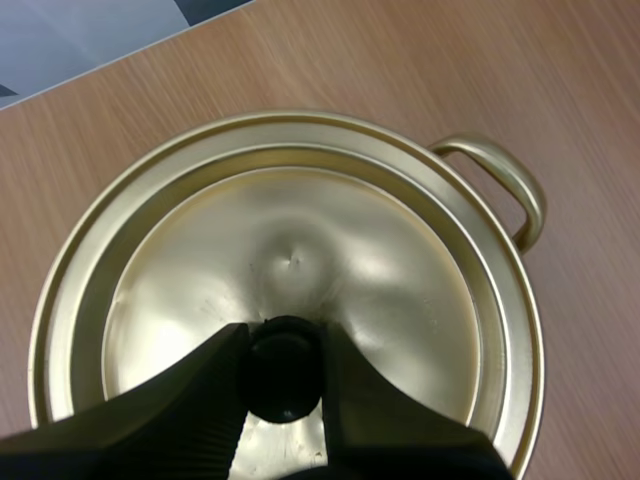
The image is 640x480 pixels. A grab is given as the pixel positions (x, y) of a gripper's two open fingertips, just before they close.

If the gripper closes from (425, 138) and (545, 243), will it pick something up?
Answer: Yes

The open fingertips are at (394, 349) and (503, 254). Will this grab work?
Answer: No

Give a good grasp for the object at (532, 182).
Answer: [[459, 249], [497, 140]]

